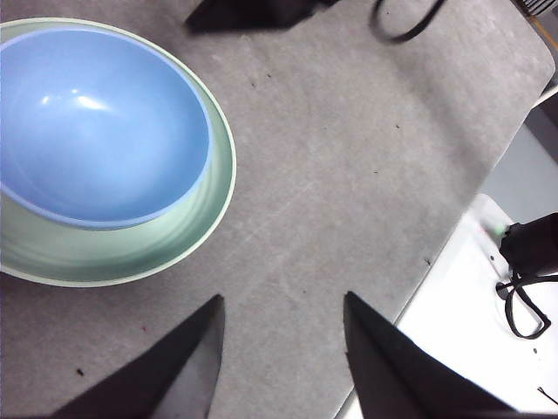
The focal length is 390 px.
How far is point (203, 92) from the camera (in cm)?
30.9
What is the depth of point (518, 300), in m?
0.46
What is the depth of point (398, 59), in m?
0.52
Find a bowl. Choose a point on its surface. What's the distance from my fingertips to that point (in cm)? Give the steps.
Where the fingertips would meet: pixel (288, 305), depth ≈ 12.3 cm
Bowl: pixel (96, 132), depth ≈ 29.0 cm
Ahead = object depth − fingertip depth = 29.0 − 12.3 = 16.7 cm
Right of the fingertips ≈ -13.9 cm
Down from the fingertips ≈ -8.6 cm
Total distance = √(ahead² + right² + down²) = √(16.7² + (-13.9)² + (-8.6)²) = 23.4 cm
